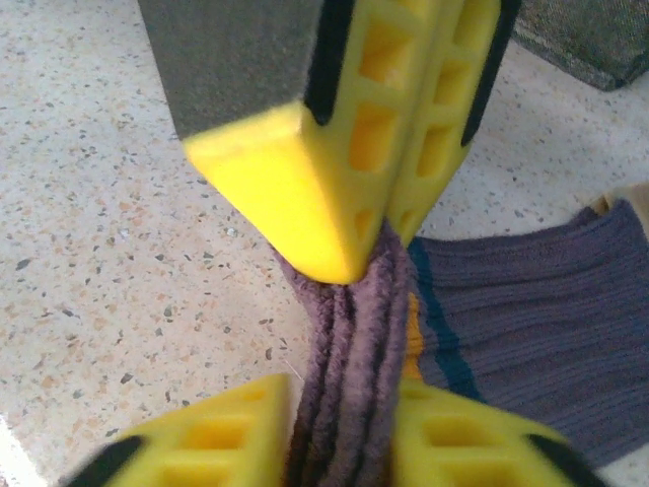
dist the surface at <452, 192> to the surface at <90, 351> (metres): 0.16
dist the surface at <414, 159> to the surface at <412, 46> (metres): 0.02
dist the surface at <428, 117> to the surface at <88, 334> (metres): 0.13
